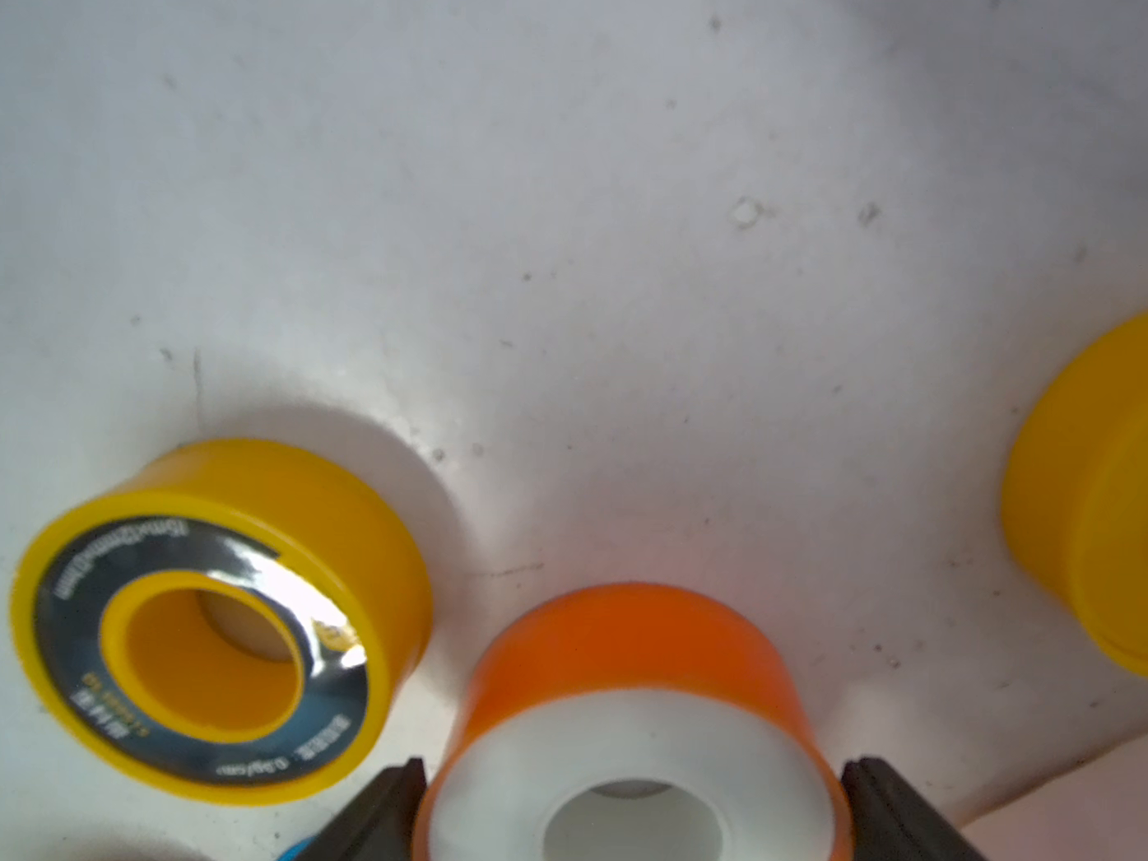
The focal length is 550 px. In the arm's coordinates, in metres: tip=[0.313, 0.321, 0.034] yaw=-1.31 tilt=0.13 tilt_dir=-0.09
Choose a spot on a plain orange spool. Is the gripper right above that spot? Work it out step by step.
Plain orange spool: pixel (617, 637)
Going straight down, the gripper lands at: (626, 710)
Error right in the image: about -0.002 m
Error up in the image: about 0.027 m
Image right, in the arm's axes = (cos(yaw), sin(yaw)) = (cos(-1.31), sin(-1.31)) = (0.258, -0.966)
Image up, in the arm's axes = (-sin(yaw), cos(yaw)) = (0.966, 0.258)
Move = error right * image right + error up * image up = -0.002 * (0.258, -0.966) + 0.027 * (0.966, 0.258) = (0.026, 0.009) m
Target = tip + move = (0.313, 0.321) + (0.026, 0.009) = (0.339, 0.330) m
Length of the move = sqrt(0.026^2 + 0.009^2) = 0.028 m
Lined up (within 0.02 m)? 0.028 >= 0.02, so no
